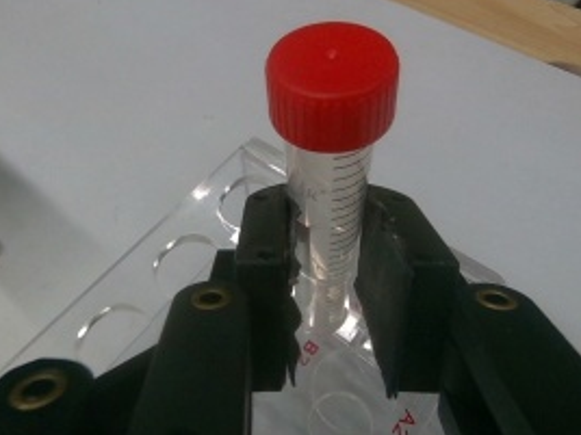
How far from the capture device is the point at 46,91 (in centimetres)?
25.9

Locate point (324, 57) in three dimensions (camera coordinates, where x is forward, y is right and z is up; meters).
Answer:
(0.059, 0.004, 0.020)

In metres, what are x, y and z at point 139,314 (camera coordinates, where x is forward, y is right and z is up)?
(0.185, -0.059, -0.038)

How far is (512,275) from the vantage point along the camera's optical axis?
0.191 metres

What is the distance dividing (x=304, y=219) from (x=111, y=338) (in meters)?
0.127

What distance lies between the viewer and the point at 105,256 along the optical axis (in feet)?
0.655

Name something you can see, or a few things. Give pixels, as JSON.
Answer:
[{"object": "clear plastic rack", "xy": [178, 256]}]

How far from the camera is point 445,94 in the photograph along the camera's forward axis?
0.818ft

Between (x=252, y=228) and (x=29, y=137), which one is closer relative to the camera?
(x=252, y=228)

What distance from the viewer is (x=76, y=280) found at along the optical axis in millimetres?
193

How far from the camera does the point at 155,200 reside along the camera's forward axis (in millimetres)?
216

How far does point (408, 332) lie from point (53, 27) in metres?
0.310

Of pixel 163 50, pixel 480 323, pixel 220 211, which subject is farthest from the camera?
pixel 163 50

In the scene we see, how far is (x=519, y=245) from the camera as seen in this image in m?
0.198

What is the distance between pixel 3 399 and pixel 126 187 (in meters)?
0.174

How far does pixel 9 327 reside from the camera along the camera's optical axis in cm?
18.3

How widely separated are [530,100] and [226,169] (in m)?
0.162

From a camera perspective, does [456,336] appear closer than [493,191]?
Yes
